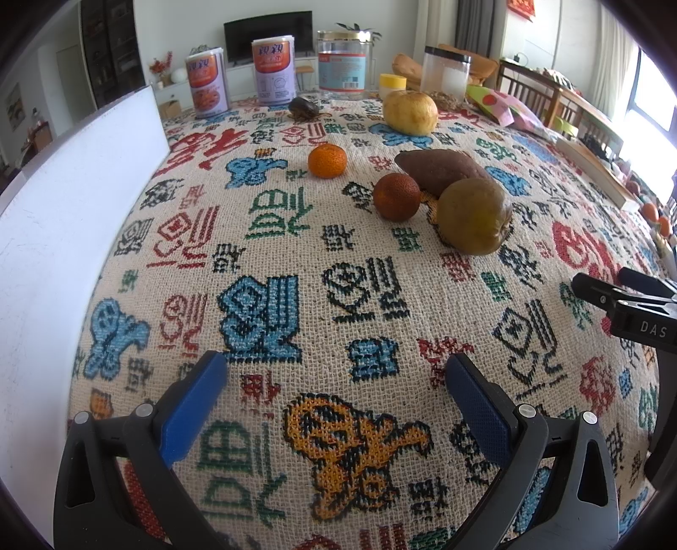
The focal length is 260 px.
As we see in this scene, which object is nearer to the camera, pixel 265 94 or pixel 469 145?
pixel 469 145

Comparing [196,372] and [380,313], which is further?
[380,313]

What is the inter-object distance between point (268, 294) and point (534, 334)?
15.3 cm

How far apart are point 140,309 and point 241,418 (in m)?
0.09

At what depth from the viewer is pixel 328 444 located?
0.299 ft

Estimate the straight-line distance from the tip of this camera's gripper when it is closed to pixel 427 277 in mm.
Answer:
65

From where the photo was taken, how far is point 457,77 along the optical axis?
0.31m

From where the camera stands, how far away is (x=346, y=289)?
13.6 centimetres

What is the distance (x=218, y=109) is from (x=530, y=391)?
0.50m

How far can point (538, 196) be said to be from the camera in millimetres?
206

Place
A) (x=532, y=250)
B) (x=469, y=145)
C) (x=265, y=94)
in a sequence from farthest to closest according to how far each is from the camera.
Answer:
(x=265, y=94)
(x=469, y=145)
(x=532, y=250)

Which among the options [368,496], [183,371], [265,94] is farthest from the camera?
[265,94]

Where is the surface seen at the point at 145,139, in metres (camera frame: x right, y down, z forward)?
(-0.205, -0.152, 0.197)

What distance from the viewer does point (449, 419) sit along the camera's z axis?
95 millimetres

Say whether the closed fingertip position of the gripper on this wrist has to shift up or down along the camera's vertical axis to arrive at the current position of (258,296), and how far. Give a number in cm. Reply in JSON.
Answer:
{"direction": "up", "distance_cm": 2.6}

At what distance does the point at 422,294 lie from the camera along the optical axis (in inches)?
5.31

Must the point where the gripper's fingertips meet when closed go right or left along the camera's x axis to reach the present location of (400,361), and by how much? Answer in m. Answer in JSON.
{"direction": "right", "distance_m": 0.030}

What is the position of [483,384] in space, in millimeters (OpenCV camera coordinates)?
(53, 37, 77)

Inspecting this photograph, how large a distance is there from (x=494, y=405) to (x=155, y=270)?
0.634 feet

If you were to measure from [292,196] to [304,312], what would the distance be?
98mm

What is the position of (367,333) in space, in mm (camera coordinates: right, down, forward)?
(15, 25, 121)

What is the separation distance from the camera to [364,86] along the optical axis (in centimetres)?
34.1

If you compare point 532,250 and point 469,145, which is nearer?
point 532,250

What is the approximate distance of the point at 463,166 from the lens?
158 millimetres

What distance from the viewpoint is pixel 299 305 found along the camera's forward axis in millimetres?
131

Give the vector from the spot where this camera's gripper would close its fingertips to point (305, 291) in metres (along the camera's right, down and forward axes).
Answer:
(-0.015, -0.029, 0.005)

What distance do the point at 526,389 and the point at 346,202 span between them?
0.540 feet
